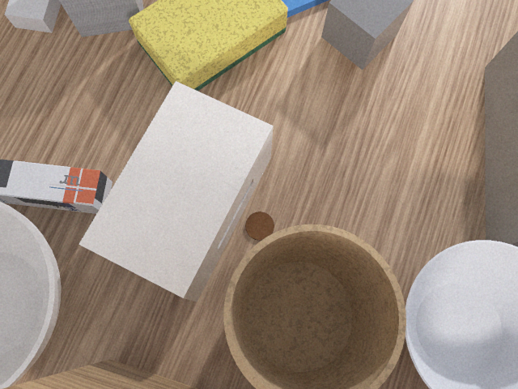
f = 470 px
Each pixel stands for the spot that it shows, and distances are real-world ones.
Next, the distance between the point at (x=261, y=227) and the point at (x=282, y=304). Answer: 57 millimetres.
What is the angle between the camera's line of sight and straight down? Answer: 15°.
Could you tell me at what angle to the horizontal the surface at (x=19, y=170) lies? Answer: 0°.
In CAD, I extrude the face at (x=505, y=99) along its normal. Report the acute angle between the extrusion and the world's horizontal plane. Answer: 0°.
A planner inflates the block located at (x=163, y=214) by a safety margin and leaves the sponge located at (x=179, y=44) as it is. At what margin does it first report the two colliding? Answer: 19 millimetres.
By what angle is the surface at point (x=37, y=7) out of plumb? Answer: 90°.
